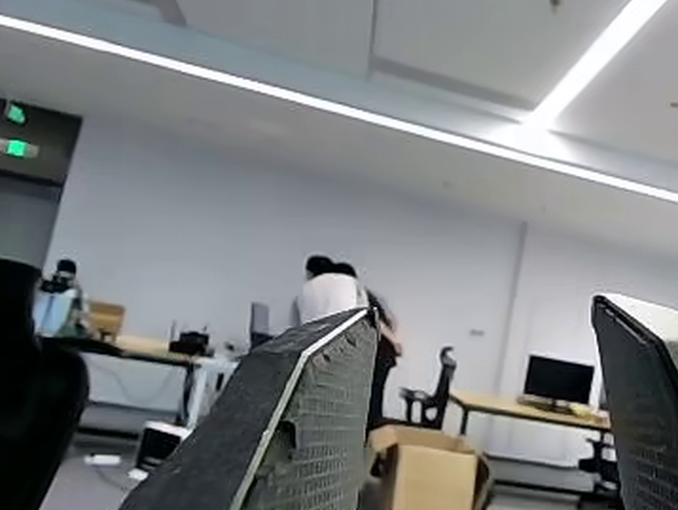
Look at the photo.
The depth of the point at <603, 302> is 81 millimetres.
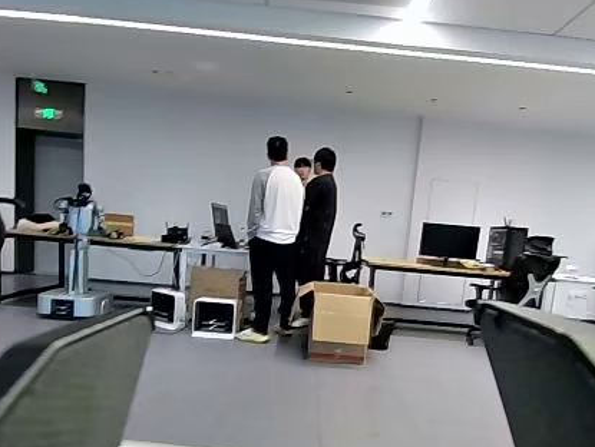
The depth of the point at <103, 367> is 77 millimetres.
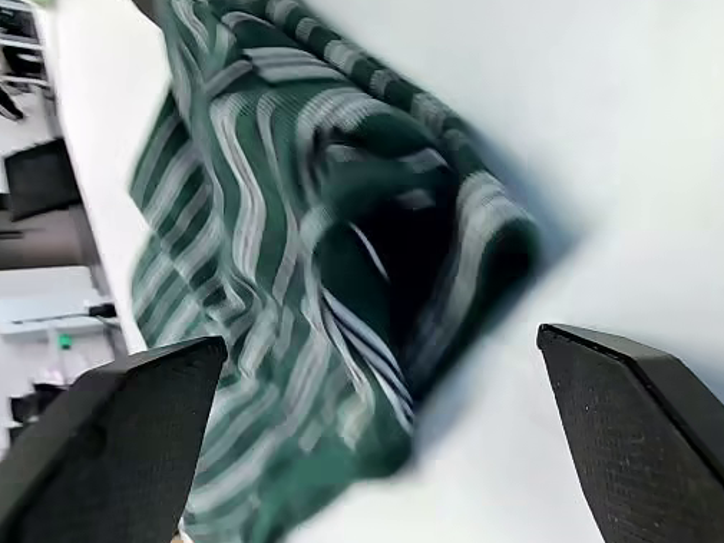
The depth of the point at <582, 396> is 79 millimetres.
